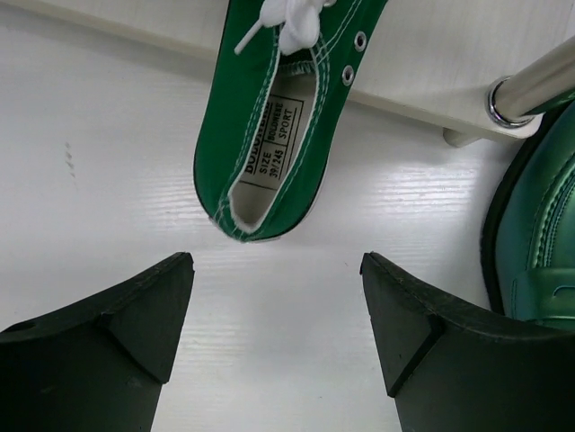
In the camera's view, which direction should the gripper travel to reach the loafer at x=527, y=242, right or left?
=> right
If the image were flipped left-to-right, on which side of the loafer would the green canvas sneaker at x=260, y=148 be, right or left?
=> right
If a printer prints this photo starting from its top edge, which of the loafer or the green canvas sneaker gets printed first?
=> the green canvas sneaker
